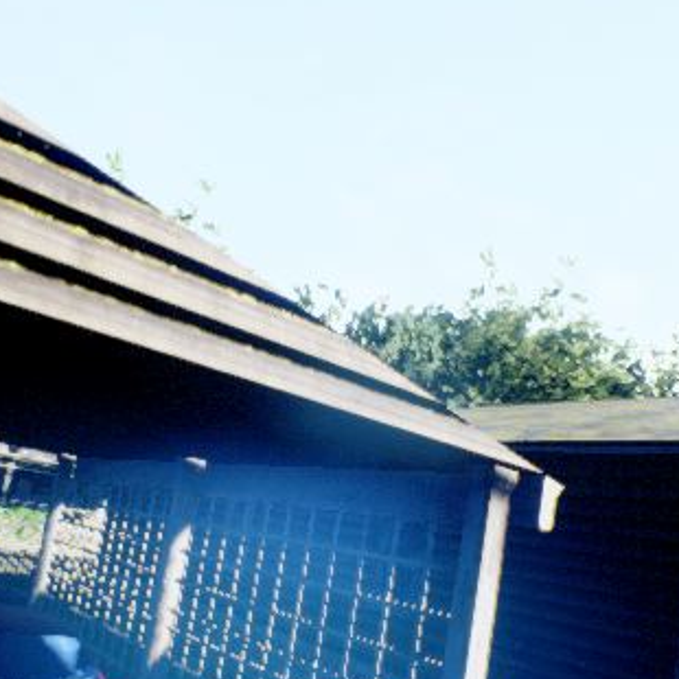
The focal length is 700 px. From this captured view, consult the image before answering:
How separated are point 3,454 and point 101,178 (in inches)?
2139

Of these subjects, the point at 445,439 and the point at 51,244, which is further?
the point at 445,439

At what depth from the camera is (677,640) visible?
7.26 m

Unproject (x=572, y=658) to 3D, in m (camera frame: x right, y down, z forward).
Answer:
(2.88, 3.94, 8.07)

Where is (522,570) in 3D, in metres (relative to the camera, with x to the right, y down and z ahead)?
(2.47, 3.14, 9.03)

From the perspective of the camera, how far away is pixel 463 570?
4913mm

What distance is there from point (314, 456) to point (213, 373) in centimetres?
300

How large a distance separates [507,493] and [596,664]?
429 centimetres

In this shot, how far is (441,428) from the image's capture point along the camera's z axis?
448 centimetres

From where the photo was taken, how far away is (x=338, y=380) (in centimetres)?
399

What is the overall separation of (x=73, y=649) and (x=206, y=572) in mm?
8577

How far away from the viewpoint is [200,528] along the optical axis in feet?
52.0

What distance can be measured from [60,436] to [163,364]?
611 cm

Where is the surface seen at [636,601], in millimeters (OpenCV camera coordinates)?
(3469, 3070, 7751)

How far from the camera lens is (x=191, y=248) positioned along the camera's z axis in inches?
138

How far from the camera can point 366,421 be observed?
413cm

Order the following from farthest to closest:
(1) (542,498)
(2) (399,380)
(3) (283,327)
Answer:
1. (1) (542,498)
2. (2) (399,380)
3. (3) (283,327)

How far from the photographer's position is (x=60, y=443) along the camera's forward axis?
32.9ft

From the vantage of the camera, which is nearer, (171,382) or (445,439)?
(171,382)

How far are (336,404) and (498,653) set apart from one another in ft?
21.7

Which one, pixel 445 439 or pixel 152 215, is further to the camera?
pixel 445 439

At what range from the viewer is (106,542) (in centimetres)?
1973

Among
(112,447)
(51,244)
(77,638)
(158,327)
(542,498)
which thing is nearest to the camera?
(51,244)
